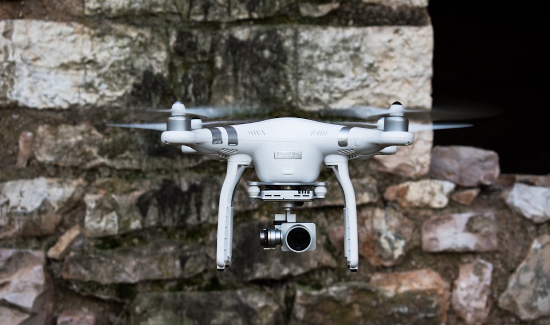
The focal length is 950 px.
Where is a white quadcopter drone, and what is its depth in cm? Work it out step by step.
Position in the image: (287, 165)
Endpoints: (111, 124), (463, 126)
Size in the image = √((463 - 111)² + (126 - 124)²) = 352 px
Physical size ≈ 41.3 cm
Distance = focal length · physical size / size in the image = 950 · 41.3 / 352 = 111.5 cm
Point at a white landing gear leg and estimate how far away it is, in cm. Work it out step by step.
Position in the image: (227, 209)
Endpoints: (219, 270), (237, 154)
Size in the image = √((237 - 219)² + (270 - 154)²) = 117 px
Physical size ≈ 13.7 cm
Distance = focal length · physical size / size in the image = 950 · 13.7 / 117 = 111.2 cm
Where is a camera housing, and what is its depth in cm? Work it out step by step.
Position in the image: (290, 237)
Endpoints: (260, 238), (315, 236)
Size in the image = √((315 - 260)² + (238 - 236)²) = 55 px
Physical size ≈ 6.5 cm
Distance = focal length · physical size / size in the image = 950 · 6.5 / 55 = 112.3 cm
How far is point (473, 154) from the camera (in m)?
1.647
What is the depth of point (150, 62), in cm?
155.5
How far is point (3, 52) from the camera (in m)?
1.549
